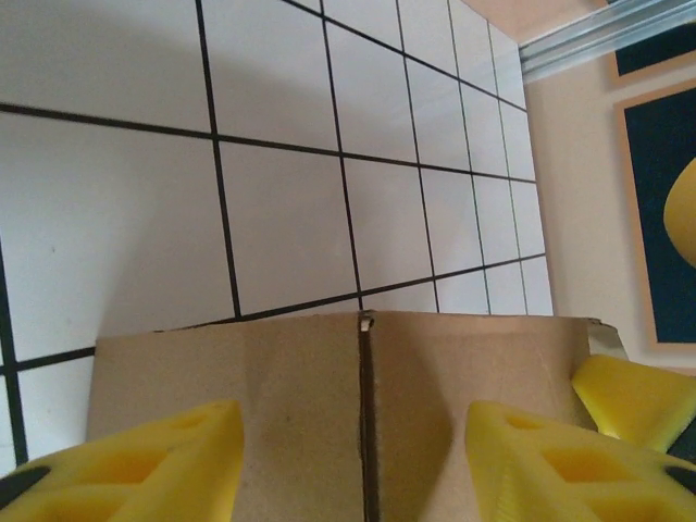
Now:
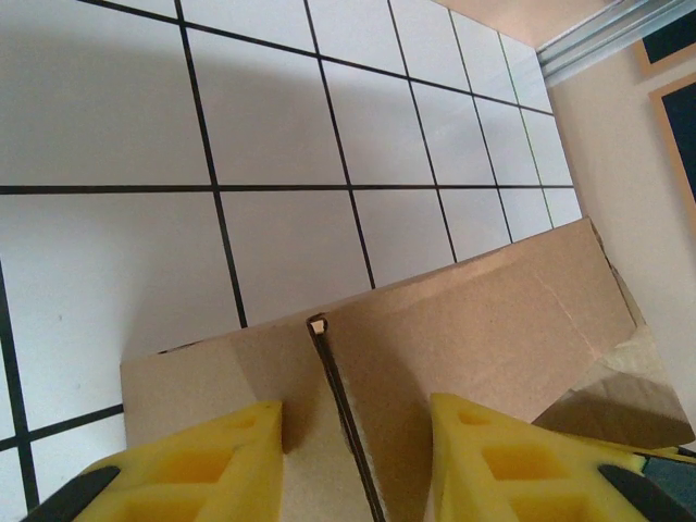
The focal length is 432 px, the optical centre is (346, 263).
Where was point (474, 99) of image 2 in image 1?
[460, 84]
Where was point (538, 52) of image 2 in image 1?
[520, 48]
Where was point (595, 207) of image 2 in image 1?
[552, 203]
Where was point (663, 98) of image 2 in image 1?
[626, 110]
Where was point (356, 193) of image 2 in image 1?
[346, 161]
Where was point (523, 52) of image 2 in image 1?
[507, 45]
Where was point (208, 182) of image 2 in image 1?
[208, 129]
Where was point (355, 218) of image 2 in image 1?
[343, 186]
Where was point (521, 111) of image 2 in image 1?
[499, 103]
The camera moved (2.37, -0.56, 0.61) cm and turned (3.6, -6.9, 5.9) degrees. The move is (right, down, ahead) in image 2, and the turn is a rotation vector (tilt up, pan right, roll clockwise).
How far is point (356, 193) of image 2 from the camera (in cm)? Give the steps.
In image 1: (346, 161)
Lens distortion: small
Corrected for the turn = (346, 161) rotated by (-3.6, 6.9, -5.9) degrees = (389, 187)
Shift in x = 389 - 356 = 33 px
Pixels from centre = 389 - 346 = 43 px
Depth = (focal length * move right - pixels from centre * move ahead) / shift = (432 * 2.37 - 43 * 0.61) / 33 = (1023.84 - 26.23) / 33 = 997.61 / 33 = 30.2 cm
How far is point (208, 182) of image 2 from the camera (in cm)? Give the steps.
In image 1: (208, 129)
Lens distortion: small
Corrected for the turn = (208, 129) rotated by (-3.6, 6.9, -5.9) degrees = (254, 173)
Shift in x = 254 - 208 = 46 px
Pixels from centre = 254 - 346 = -92 px
Depth = (focal length * move right - pixels from centre * move ahead) / shift = (432 * 2.37 - (-92) * 0.61) / 46 = (1023.84 - (-56.12)) / 46 = 1079.96 / 46 = 23.5 cm
